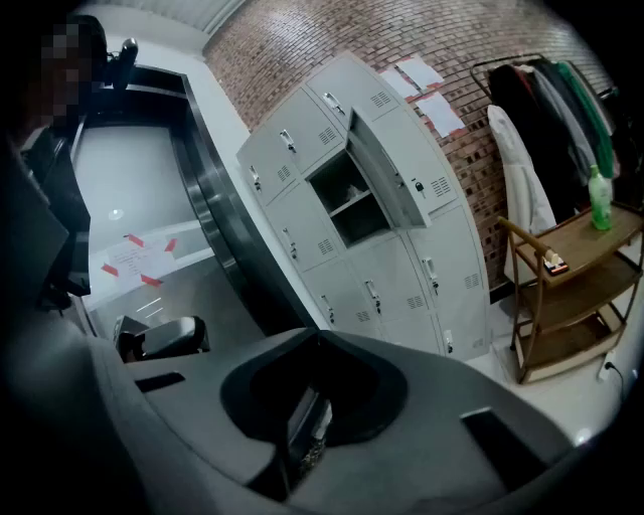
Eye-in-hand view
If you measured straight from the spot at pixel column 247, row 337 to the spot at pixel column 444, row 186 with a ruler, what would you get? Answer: About 120.0 centimetres, straight-line.
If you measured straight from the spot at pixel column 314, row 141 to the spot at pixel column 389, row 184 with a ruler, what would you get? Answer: About 43.8 centimetres, straight-line.
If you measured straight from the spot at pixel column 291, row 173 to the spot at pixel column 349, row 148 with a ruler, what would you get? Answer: About 32.3 centimetres, straight-line.
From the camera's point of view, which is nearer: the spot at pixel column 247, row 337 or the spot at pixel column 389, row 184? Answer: Going with the spot at pixel column 389, row 184.
